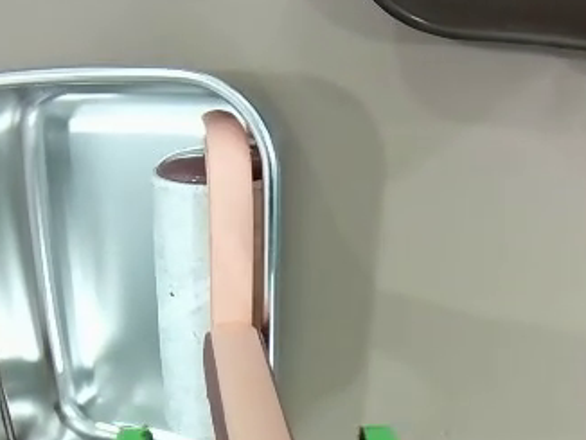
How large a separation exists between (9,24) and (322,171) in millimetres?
143

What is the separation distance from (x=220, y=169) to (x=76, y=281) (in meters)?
0.12

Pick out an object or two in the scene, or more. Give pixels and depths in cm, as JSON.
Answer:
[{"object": "white roller", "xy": [182, 273], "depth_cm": 21.0}, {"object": "metal pan", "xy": [8, 220], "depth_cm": 25.3}]

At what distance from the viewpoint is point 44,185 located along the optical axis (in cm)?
26.2

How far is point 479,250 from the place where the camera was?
0.23 meters

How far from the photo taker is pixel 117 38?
240 millimetres

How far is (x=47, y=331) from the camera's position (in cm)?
27.8

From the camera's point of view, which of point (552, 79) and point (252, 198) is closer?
point (252, 198)

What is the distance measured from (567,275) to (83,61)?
204mm

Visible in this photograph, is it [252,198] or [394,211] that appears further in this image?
[394,211]

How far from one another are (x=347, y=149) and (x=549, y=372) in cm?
11.9

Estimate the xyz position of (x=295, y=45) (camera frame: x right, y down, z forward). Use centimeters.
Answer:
(0.1, -6.2, 22.8)

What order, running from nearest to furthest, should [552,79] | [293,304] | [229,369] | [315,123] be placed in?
1. [229,369]
2. [552,79]
3. [315,123]
4. [293,304]

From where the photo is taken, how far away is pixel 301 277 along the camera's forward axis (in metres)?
0.25

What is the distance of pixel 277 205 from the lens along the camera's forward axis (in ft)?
0.64

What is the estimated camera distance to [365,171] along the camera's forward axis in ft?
0.78

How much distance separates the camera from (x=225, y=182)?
189 mm

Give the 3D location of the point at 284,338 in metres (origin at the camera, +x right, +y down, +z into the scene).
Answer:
(-0.003, 0.048, 0.263)
